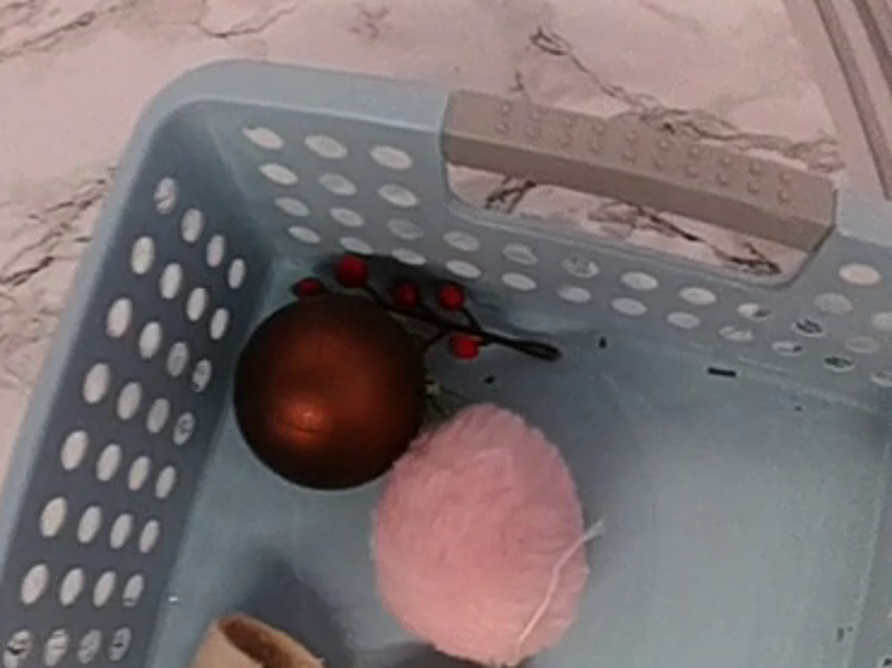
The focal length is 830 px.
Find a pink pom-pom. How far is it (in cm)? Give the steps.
Position in the image: (482, 537)
Endpoints: (403, 460), (568, 625)
Size in the image = √((568 − 403)² + (625 − 460)²) = 233 px
Actual size ≈ 5.4 cm
Distance = focal length × actual size / size in the image = 830 × 5.4 / 233 = 19.2 cm
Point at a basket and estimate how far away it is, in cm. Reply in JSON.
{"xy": [828, 460], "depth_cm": 20.9}
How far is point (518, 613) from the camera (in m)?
0.179
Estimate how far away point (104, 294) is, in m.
0.166
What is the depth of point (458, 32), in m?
0.255
